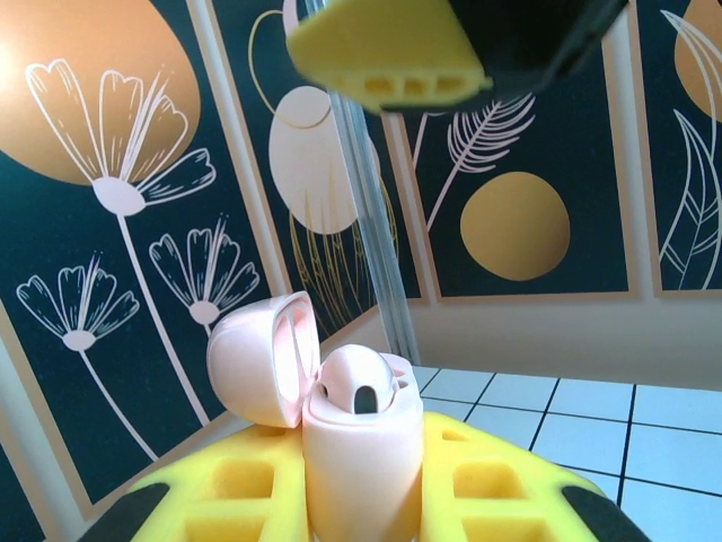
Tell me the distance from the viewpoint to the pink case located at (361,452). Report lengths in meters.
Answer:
0.064 m
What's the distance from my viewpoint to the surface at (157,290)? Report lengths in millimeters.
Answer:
524 mm
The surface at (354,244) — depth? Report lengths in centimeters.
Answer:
83.3 cm
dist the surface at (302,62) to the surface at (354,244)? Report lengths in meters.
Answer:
0.692 m
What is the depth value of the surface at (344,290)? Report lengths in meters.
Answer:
0.803 m
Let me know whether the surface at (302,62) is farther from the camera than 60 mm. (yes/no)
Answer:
yes
